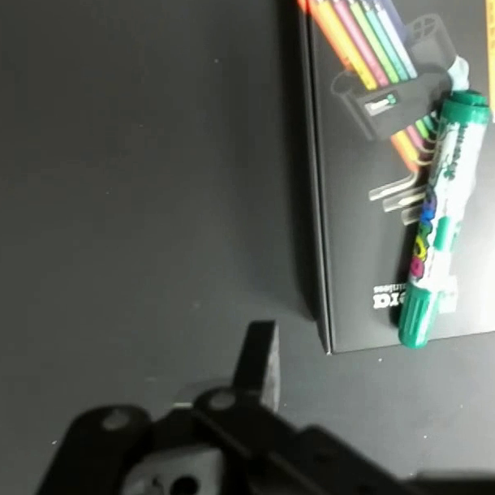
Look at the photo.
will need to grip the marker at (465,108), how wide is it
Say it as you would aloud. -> eighteen millimetres
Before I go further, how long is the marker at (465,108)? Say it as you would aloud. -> one hundred nineteen millimetres
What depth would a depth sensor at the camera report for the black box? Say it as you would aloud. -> two hundred forty-five millimetres
